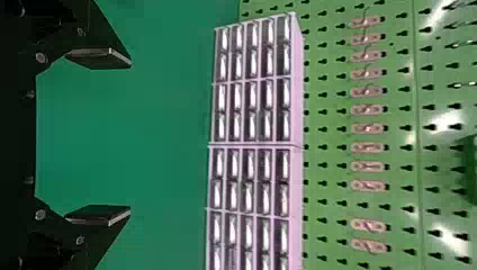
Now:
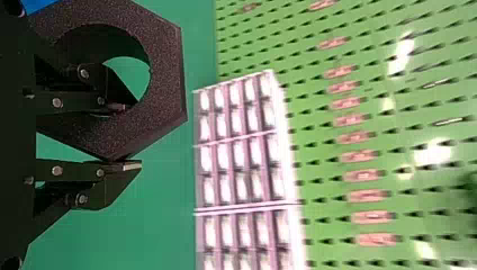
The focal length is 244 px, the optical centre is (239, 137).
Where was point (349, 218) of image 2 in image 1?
[347, 166]
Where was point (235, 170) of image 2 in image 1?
[248, 110]
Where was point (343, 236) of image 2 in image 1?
[339, 180]
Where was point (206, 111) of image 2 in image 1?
[225, 51]
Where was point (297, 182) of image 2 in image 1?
[304, 129]
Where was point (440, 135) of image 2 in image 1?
[452, 97]
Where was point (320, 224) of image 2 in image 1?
[319, 167]
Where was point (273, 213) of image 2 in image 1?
[278, 151]
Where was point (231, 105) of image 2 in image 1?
[251, 46]
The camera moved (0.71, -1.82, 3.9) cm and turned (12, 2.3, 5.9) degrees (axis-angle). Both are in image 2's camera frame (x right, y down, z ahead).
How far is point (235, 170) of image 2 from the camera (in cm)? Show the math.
In image 1: (248, 110)
Lens distortion: small
Without the rotation = (248, 110) rotated by (-12, -2.3, -5.9) degrees = (238, 161)
Shift in y = 161 − 170 = -9 px, too small to triangulate
Estimated depth ≈ 57.1 cm
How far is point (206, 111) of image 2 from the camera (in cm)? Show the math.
In image 1: (225, 51)
Lens distortion: small
Without the rotation = (225, 51) rotated by (-12, -2.3, -5.9) degrees = (210, 107)
Shift in x = 210 − 206 = 4 px, too small to triangulate
Estimated depth ≈ 63.9 cm
